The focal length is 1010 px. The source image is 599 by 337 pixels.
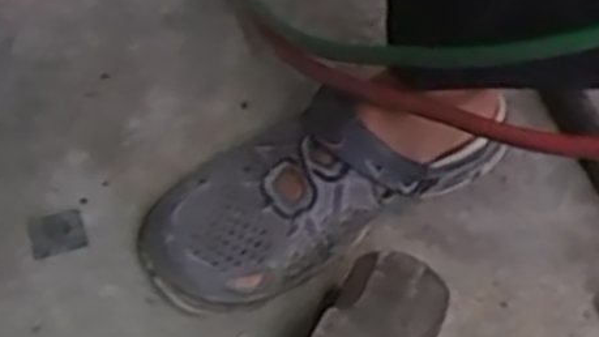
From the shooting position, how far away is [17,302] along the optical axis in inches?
24.60

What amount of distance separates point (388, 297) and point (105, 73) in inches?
12.41

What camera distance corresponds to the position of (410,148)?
0.62m

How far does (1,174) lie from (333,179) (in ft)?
0.79

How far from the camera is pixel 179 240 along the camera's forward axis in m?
0.60

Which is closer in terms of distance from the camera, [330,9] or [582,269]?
[582,269]

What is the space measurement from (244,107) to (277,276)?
6.70 inches

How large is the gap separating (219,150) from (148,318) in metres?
0.14

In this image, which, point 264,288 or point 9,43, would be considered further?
point 9,43

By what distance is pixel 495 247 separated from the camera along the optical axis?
65.4 centimetres

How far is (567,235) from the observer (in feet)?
2.16

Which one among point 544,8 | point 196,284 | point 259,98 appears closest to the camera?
point 544,8

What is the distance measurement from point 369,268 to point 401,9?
0.15m

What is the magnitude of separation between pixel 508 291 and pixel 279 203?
152mm

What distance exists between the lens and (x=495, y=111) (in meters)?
0.68

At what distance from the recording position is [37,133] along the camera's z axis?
28.54 inches

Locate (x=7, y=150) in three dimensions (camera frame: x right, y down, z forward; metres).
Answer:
(-0.207, -0.013, 0.713)

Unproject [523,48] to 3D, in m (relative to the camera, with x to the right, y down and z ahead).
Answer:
(0.118, -0.063, 0.540)

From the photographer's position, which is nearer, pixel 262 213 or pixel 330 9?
pixel 262 213

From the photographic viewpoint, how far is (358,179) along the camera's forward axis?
0.61 metres

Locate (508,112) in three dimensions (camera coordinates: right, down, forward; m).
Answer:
(0.141, -0.037, 0.687)

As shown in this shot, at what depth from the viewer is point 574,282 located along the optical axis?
63.1 centimetres

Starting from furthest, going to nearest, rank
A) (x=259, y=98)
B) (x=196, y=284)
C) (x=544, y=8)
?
1. (x=259, y=98)
2. (x=196, y=284)
3. (x=544, y=8)
